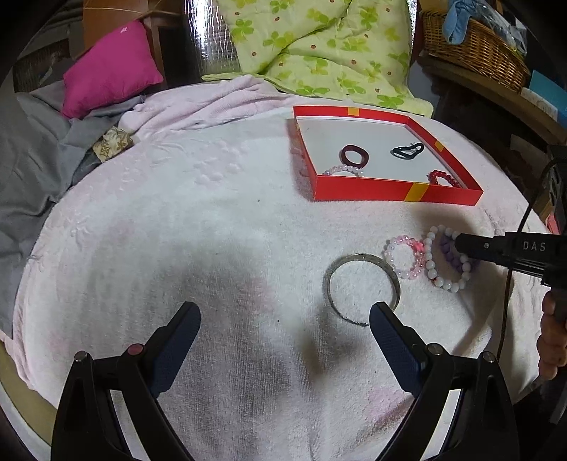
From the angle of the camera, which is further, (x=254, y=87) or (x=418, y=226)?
(x=254, y=87)

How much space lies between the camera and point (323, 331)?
14.8cm

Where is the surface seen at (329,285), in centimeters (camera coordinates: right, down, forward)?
(3.8, 3.4, 17.1)

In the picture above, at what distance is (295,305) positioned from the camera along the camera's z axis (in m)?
0.162

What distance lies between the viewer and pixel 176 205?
0.776 feet

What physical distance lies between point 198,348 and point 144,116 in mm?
603

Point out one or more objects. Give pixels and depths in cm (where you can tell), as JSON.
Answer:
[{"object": "grey blanket", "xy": [28, 160]}, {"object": "magenta cushion", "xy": [110, 67]}, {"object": "purple bead bracelet", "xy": [448, 252]}, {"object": "red tray", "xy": [390, 190], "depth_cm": 21.8}, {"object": "white bead bracelet", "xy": [431, 262]}, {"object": "wicker basket", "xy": [475, 53]}]

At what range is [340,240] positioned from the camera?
20.0 cm

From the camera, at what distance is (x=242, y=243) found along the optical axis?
200 millimetres

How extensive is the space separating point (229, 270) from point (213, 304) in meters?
0.033

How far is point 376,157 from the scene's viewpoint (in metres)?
0.287

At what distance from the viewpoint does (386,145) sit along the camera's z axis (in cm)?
31.4

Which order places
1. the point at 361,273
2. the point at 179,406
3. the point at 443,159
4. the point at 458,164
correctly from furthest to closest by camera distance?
the point at 443,159
the point at 458,164
the point at 361,273
the point at 179,406

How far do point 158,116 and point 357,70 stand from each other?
0.702 meters

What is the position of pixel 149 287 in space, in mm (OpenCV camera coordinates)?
(-123, 41, 170)

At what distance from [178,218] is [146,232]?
0.042 m

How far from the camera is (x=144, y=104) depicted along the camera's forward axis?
0.443 meters

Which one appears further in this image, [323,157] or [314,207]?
[323,157]
